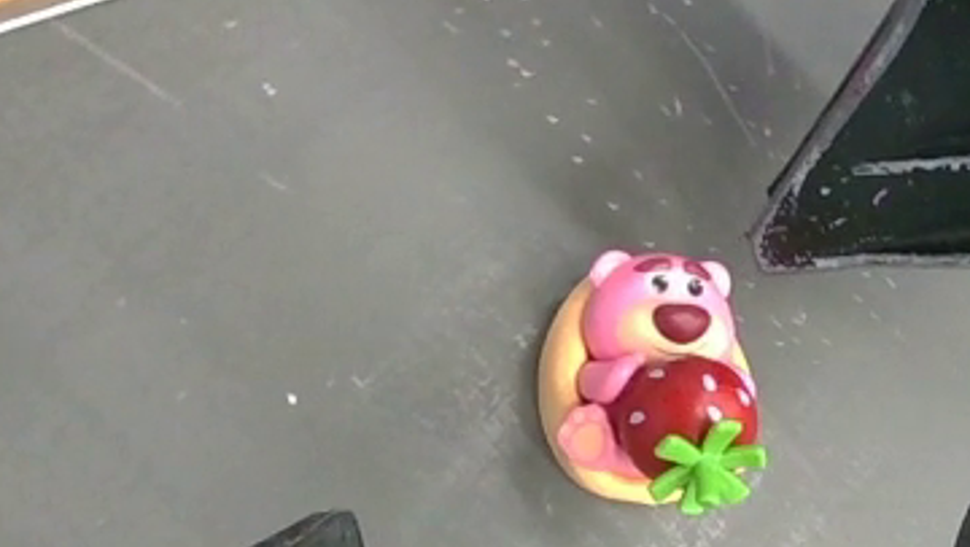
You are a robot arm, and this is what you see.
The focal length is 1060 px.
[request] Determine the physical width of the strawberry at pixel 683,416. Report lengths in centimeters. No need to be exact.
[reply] 3 centimeters
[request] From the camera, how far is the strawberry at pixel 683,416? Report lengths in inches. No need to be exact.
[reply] 9 inches
